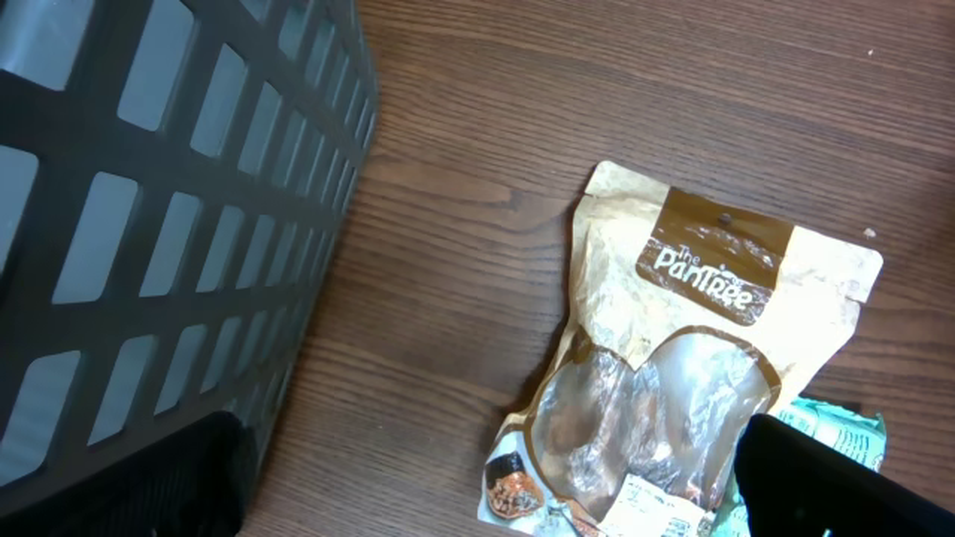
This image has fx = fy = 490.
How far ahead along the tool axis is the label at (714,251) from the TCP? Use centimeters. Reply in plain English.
Roughly 16.9 cm.

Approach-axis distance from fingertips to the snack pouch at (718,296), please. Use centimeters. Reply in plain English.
15.6 cm along the approach axis.

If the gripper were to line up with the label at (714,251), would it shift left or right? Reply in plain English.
Right, that's it.

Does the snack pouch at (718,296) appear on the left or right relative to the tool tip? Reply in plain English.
I'm going with right.

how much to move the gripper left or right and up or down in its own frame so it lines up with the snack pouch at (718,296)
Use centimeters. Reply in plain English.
Go 12.9 cm to the right and 5.4 cm down.

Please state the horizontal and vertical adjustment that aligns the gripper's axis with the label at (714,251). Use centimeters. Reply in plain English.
The sideways and vertical offset from the gripper's axis to the label at (714,251) is 12.8 cm to the right and 3.4 cm down.

